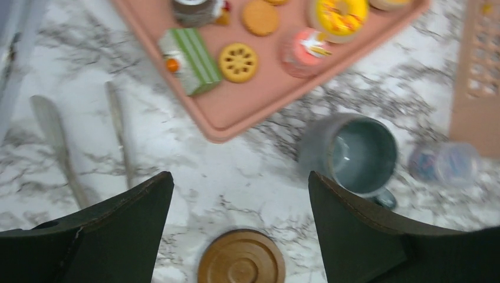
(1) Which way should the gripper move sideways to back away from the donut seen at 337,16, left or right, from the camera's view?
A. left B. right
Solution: A.
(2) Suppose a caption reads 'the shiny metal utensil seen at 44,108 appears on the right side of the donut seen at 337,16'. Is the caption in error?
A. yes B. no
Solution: A.
